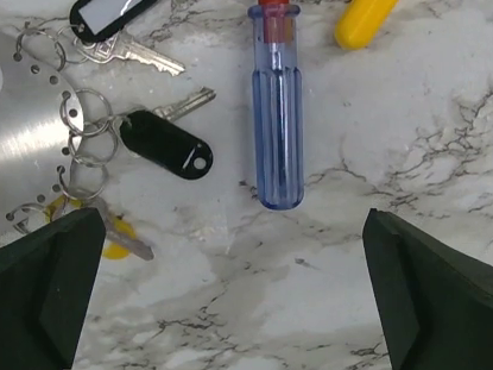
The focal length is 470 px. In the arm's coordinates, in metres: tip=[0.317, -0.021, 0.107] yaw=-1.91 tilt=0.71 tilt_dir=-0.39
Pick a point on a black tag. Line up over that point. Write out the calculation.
Black tag: at (150, 136)
Going straight down, the gripper lands at: (233, 169)
Error right in the image ≈ -0.041 m
Error up in the image ≈ 0.018 m
Image right, in the arm's axes = (cos(yaw), sin(yaw)) = (cos(-1.91), sin(-1.91)) = (-0.333, -0.943)
Image up, in the arm's axes = (-sin(yaw), cos(yaw)) = (0.943, -0.333)
Move = error right × image right + error up × image up = -0.041 × (-0.333, -0.943) + 0.018 × (0.943, -0.333) = (0.031, 0.033) m
New position = tip + move = (0.317, -0.021) + (0.031, 0.033) = (0.348, 0.012) m
Distance to move = √(0.031² + 0.033²) = 0.045 m
Lined up already (within 0.02 m)? 0.045 ≥ 0.02, so no
